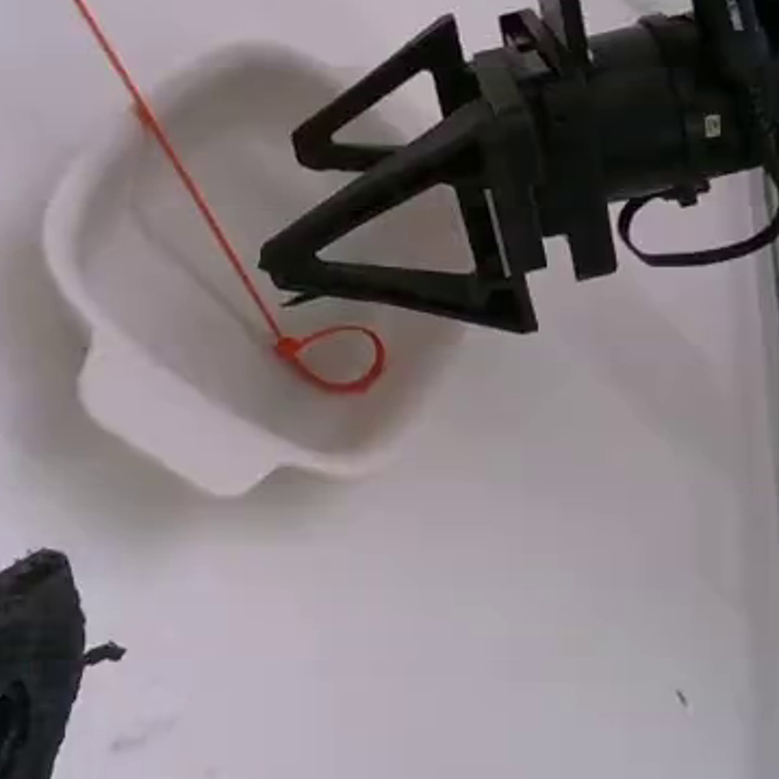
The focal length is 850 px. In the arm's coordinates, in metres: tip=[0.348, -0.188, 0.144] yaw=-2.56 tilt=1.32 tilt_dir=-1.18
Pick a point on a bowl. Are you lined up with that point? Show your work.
Bowl: pixel (137, 411)
Where the gripper would land if lowered straight down: below the image
Offset right in the image ≈ -0.024 m
Offset up in the image ≈ 0.100 m
Image right, in the arm's axes = (cos(yaw), sin(yaw)) = (cos(-2.56), sin(-2.56)) = (-0.836, -0.549)
Image up, in the arm's axes = (-sin(yaw), cos(yaw)) = (0.549, -0.836)
Move = offset right · image right + offset up · image up = -0.024 · (-0.836, -0.549) + 0.100 · (0.549, -0.836) = (0.075, -0.070) m
New position = tip + move = (0.348, -0.188) + (0.075, -0.070) = (0.423, -0.258) m
Distance to move = √(0.075² + (-0.070)²) = 0.103 m
Lined up (within 0.02 m)? 0.103 ≥ 0.02, so no
